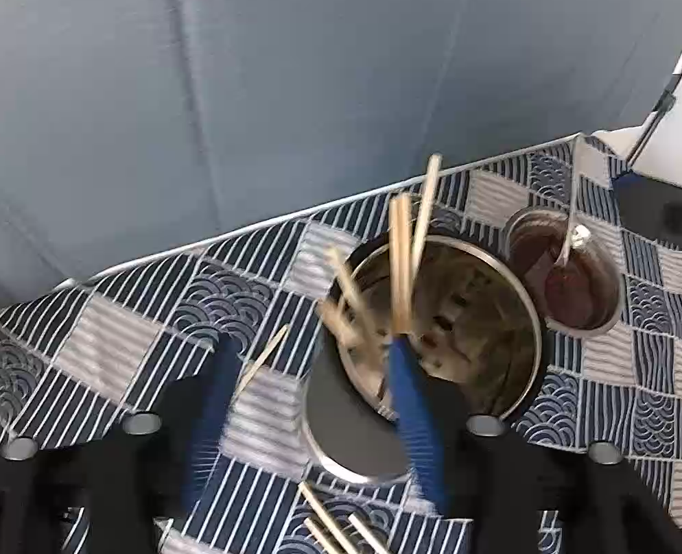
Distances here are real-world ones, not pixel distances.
<question>Based on this photo, what's the distance between the point at (421, 142) and the point at (6, 23)? Use a full sentence.</question>
<answer>Measured in 3D, the distance from the point at (421, 142) to the point at (6, 23) is 344 millimeters.</answer>
<question>Work out how far the point at (6, 23) is from the camera's viewpoint. Use a full sentence.</question>
<answer>Measured from the camera, the point at (6, 23) is 130 millimeters away.</answer>
<question>Depth reading at the point at (68, 74)? Use a full sentence.</question>
<answer>In this image, the depth of the point at (68, 74) is roughly 175 millimeters.</answer>
